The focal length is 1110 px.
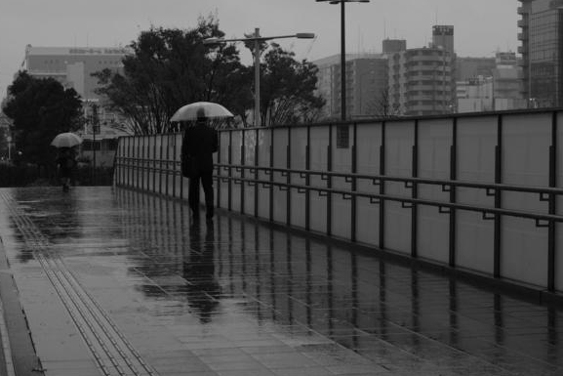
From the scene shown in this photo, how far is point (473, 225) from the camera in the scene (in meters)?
11.3

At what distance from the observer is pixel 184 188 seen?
2719 centimetres

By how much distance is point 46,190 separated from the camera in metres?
34.9

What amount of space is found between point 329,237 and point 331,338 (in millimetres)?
7697

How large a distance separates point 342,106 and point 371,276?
103 feet

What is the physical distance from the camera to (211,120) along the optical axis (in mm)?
52877

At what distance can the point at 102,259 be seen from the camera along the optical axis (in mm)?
12915

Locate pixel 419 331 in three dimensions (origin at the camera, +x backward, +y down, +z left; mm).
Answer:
(-7952, 1030, -988)

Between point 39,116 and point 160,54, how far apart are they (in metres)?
25.6

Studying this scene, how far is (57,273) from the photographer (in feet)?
37.4

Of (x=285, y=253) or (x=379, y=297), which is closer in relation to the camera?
(x=379, y=297)

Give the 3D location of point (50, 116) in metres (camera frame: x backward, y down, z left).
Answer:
(-72.85, -4.70, 15.24)

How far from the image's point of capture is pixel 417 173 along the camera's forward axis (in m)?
12.7

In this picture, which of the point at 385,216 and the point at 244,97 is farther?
the point at 244,97

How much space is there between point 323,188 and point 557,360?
917 centimetres

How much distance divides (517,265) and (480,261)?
0.78 m

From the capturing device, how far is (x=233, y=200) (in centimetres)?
2180

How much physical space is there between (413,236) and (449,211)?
3.25ft

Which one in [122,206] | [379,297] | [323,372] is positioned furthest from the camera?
[122,206]

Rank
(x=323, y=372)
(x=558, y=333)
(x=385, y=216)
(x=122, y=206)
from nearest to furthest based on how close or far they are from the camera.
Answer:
1. (x=323, y=372)
2. (x=558, y=333)
3. (x=385, y=216)
4. (x=122, y=206)

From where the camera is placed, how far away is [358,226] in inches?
576

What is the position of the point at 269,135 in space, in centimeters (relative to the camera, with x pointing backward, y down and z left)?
(-1929, -92, 20)

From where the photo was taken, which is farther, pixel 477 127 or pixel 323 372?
pixel 477 127
